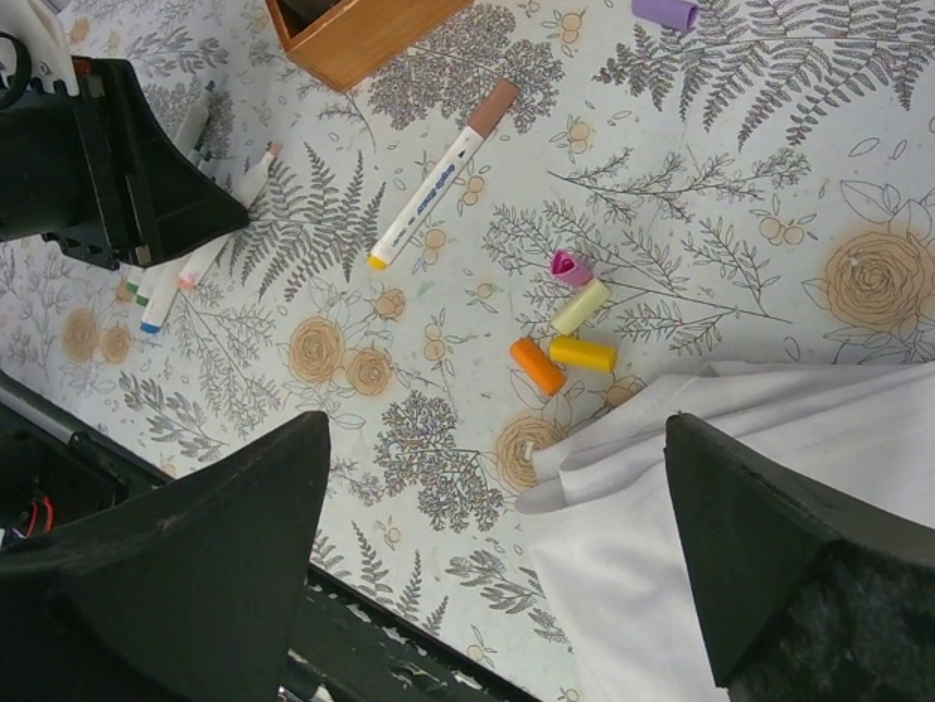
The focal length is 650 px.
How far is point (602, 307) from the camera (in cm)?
31.5
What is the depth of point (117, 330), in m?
0.451
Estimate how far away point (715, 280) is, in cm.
29.5
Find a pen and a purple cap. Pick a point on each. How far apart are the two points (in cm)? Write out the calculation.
Pen: at (500, 99), depth ≈ 33.8 cm
Purple cap: at (667, 14), depth ≈ 31.2 cm
Gap across the image ≈ 8.7 cm
Depth gap = 33.8 - 31.2 = 2.6 cm
Distance = √(gap across the image² + depth gap²) = √(8.7² + 2.6²) = 9.1 cm
